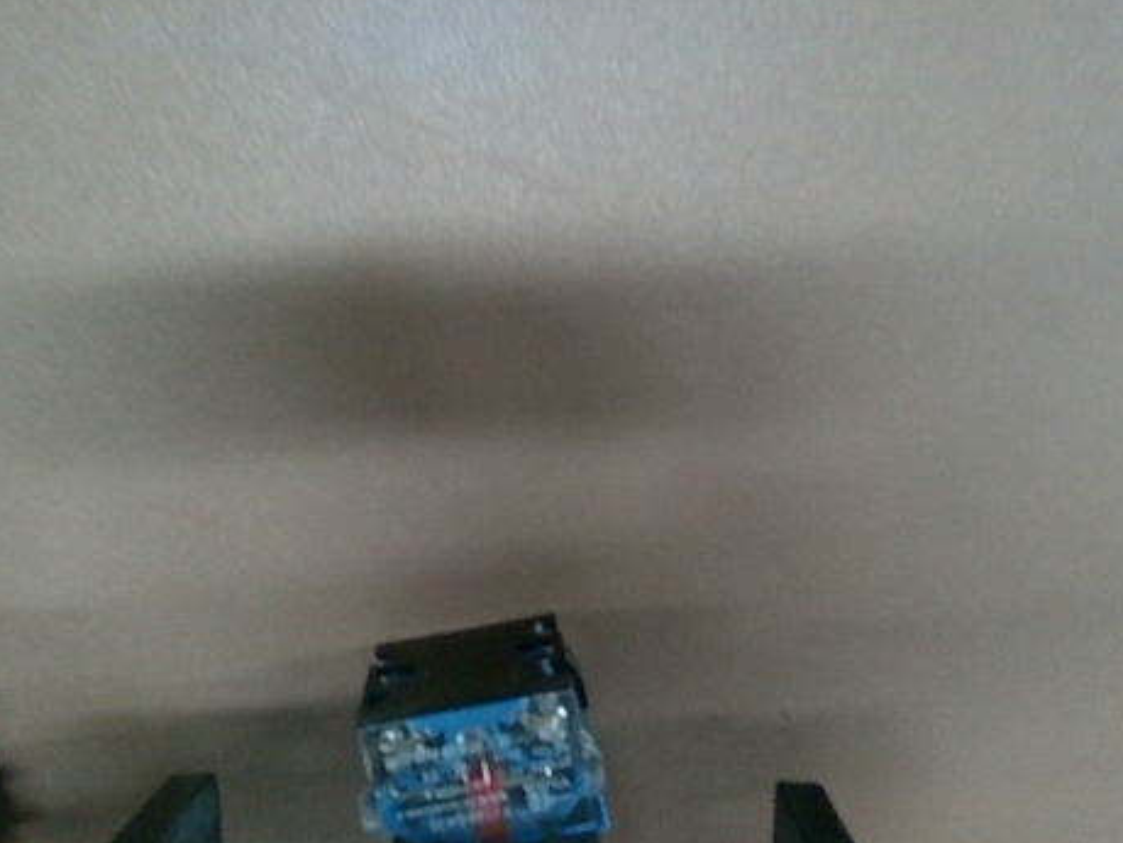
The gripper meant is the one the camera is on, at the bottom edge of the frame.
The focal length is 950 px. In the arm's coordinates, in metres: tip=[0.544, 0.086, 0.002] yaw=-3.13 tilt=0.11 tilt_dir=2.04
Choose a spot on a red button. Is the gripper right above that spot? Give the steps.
Red button: pixel (489, 812)
Spot straight below the gripper: (505, 804)
Offset right in the picture ≈ -0.002 m
Offset up in the picture ≈ 0.012 m
Picture right, in the arm's axes = (cos(yaw), sin(yaw)) = (cos(-3.13), sin(-3.13)) = (-1.000, -0.012)
Picture up, in the arm's axes = (-sin(yaw), cos(yaw)) = (0.012, -1.000)
Move = offset right · picture right + offset up · picture up = -0.002 · (-1.000, -0.012) + 0.012 · (0.012, -1.000) = (0.002, -0.012) m
Target = tip + move = (0.544, 0.086) + (0.002, -0.012) = (0.546, 0.074) m
Distance to move = √(0.002² + (-0.012)²) = 0.012 m
Lined up (within 0.02 m)? 0.012 < 0.02, so yes
